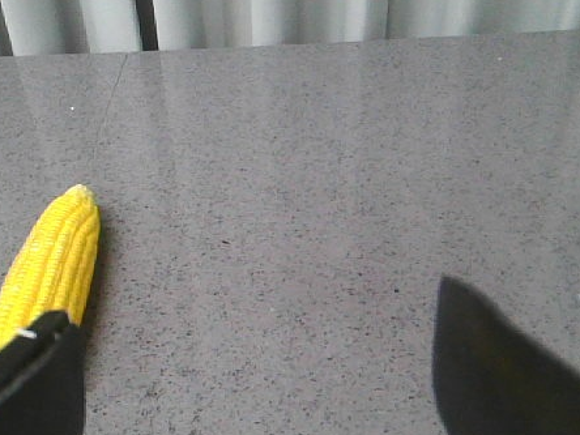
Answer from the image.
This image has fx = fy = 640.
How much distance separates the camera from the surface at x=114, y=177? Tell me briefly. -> About 53.7 cm.
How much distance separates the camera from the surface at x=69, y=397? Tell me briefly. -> About 10.7 cm.
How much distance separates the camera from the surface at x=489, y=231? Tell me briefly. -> About 47.6 cm.
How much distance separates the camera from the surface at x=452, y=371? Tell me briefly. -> About 11.2 cm.
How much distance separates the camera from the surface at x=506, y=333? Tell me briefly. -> About 10.0 cm.
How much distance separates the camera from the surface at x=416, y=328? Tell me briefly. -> About 40.4 cm.
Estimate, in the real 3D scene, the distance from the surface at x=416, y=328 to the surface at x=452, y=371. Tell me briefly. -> I get 29.8 cm.
